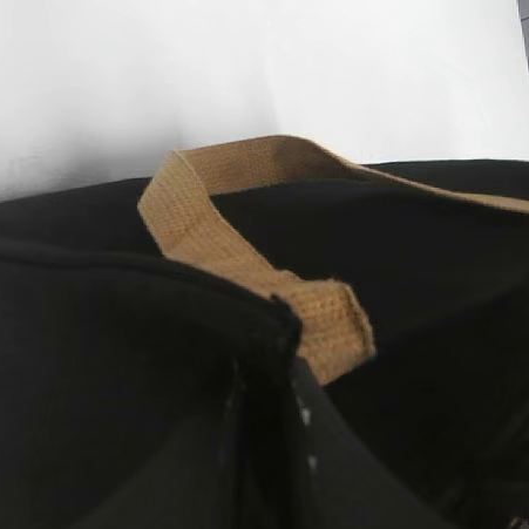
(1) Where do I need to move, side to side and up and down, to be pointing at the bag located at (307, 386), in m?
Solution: 0.007 m right, 0.020 m up
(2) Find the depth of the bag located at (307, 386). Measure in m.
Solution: 0.090 m
